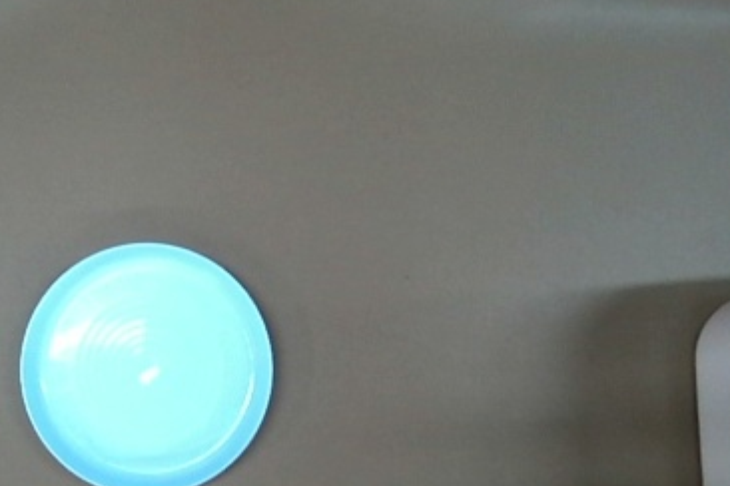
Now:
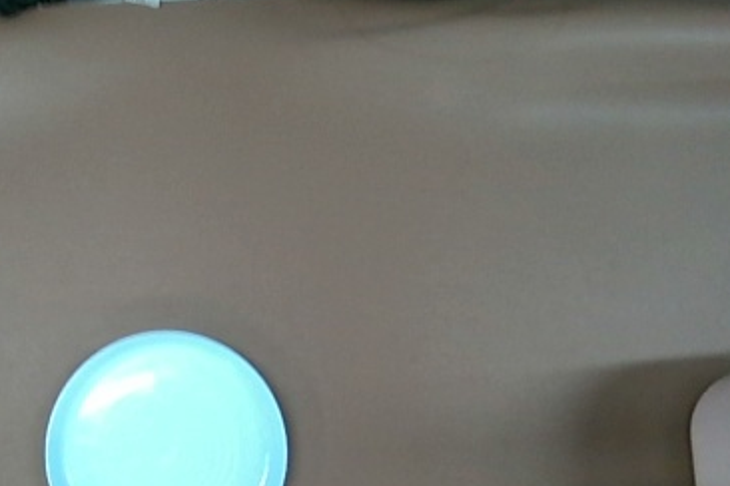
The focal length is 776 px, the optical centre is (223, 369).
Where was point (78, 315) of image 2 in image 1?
[57, 226]
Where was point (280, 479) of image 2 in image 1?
[264, 399]
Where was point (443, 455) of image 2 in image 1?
[436, 377]
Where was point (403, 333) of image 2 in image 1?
[398, 249]
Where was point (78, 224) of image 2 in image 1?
[58, 129]
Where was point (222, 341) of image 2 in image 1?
[206, 254]
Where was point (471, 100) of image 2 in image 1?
[476, 2]
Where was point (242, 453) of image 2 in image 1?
[226, 371]
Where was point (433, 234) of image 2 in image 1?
[432, 144]
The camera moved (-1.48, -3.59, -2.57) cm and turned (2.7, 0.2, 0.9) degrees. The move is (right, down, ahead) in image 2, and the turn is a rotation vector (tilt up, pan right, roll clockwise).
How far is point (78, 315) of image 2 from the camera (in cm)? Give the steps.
Match in image 1: (57, 226)
Lens distortion: small
Corrected for the turn = (57, 226) rotated by (-2.7, -0.2, -0.9) degrees = (53, 266)
Parallax in y = 266 - 315 = -49 px
Pixels from centre = 266 - 369 = -103 px
Depth = (focal length × move down - pixels from centre × move ahead) / parallax = (776 × (-3.59) - (-103) × (-2.57)) / (-49) = (-2785.84 - 264.71) / (-49) = -3050.55 / (-49) = 62.3 cm
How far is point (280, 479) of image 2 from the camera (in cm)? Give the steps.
Match in image 1: (264, 399)
Lens distortion: small
Corrected for the turn = (264, 399) rotated by (-2.7, -0.2, -0.9) degrees = (262, 435)
Parallax in y = 435 - 479 = -44 px
Pixels from centre = 435 - 369 = 66 px
Depth = (focal length × move down - pixels from centre × move ahead) / parallax = (776 × (-3.59) - 66 × (-2.57)) / (-44) = (-2785.84 - (-169.62)) / (-44) = -2616.22 / (-44) = 59.5 cm
